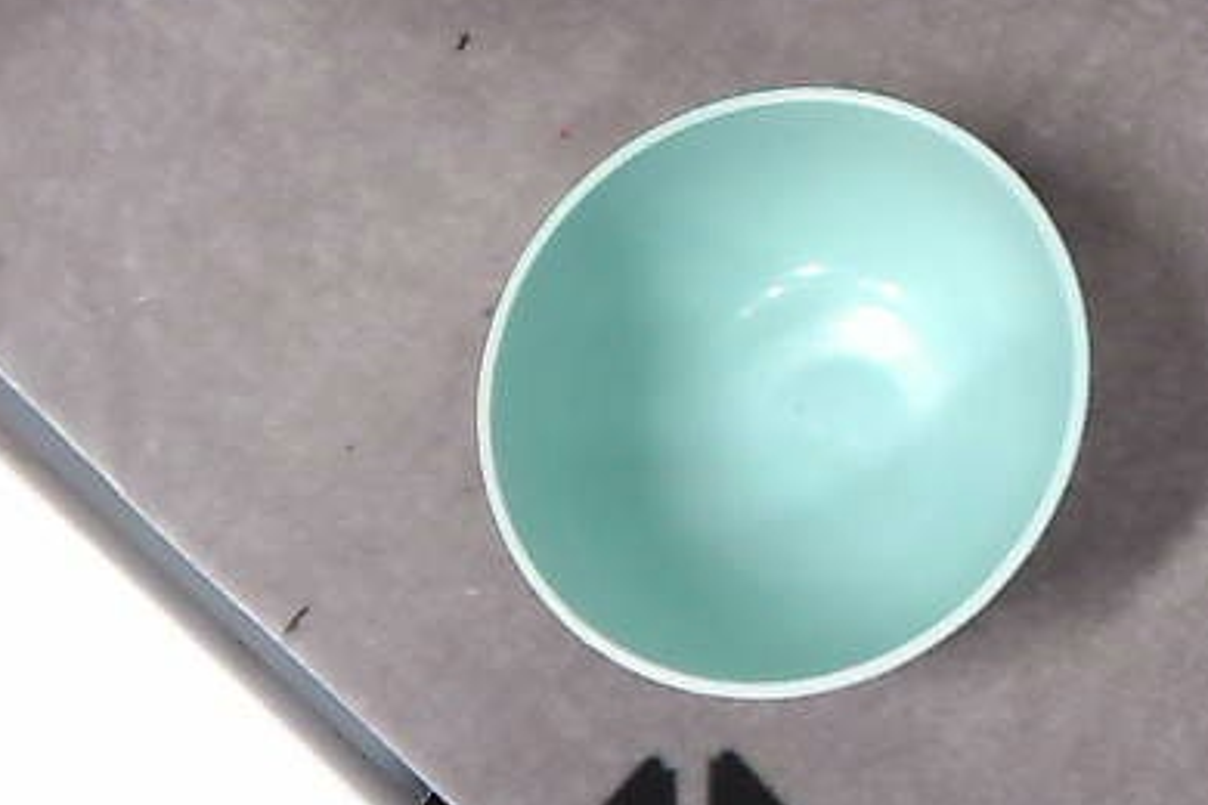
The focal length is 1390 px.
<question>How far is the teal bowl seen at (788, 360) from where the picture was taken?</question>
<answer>32.5 centimeters.</answer>
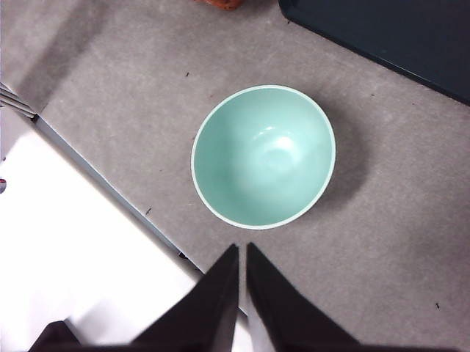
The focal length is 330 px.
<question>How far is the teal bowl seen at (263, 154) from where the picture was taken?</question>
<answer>32.5 centimeters.</answer>
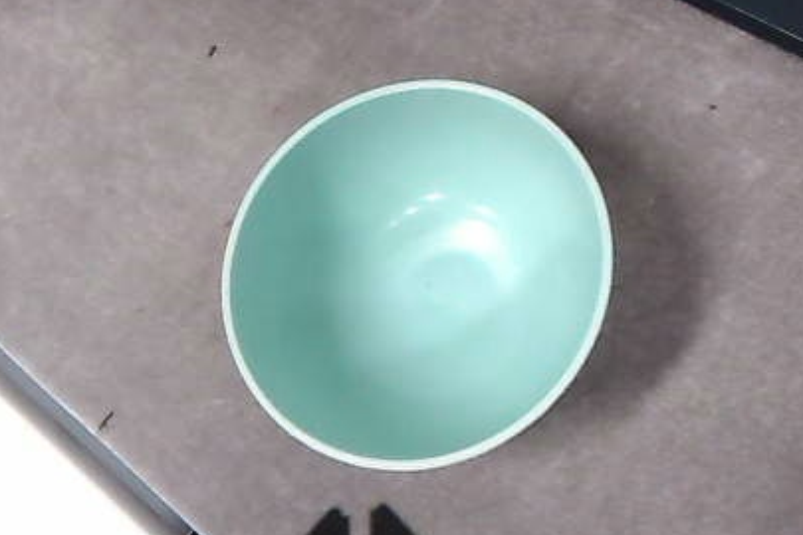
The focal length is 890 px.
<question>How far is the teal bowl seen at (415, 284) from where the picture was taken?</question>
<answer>32.4 centimeters.</answer>
